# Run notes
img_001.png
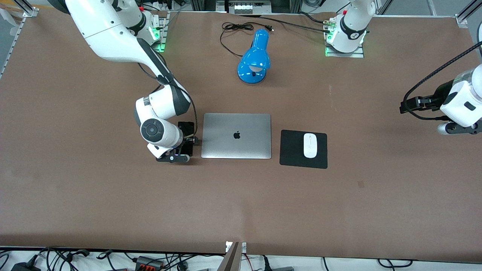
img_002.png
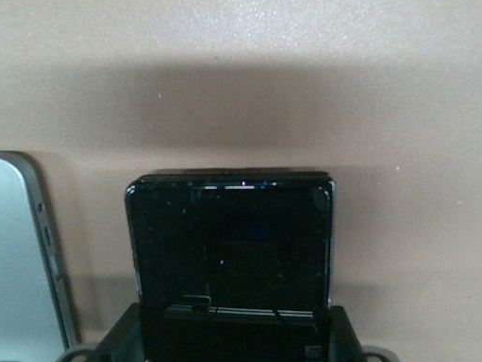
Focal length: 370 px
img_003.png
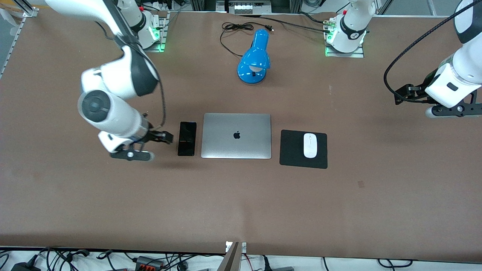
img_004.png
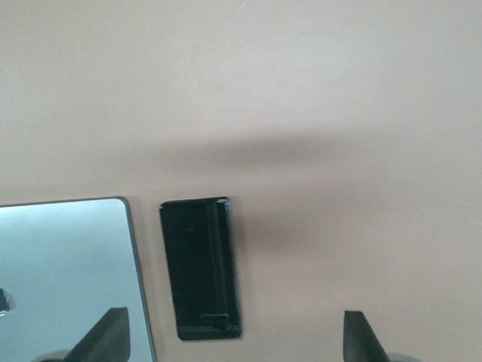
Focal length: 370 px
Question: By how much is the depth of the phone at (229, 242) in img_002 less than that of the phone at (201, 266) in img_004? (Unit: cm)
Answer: 25.8 cm.

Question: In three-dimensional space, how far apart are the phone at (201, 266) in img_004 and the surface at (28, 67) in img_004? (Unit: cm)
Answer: Roughly 25.8 cm.

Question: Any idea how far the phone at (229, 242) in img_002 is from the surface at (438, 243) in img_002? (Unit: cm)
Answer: Roughly 8.4 cm.

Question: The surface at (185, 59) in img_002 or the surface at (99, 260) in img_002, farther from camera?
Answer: The surface at (99, 260) in img_002.

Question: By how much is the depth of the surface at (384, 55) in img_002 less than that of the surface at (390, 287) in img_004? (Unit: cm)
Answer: 25.8 cm.

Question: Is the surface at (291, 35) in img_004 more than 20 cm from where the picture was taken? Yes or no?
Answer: Yes.

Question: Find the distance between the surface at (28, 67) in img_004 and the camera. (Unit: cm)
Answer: Roughly 36.4 cm.

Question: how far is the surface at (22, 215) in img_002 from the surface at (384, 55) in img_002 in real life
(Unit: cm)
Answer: Roughly 14.5 cm.

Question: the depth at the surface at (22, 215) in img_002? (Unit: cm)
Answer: Roughly 14.3 cm.

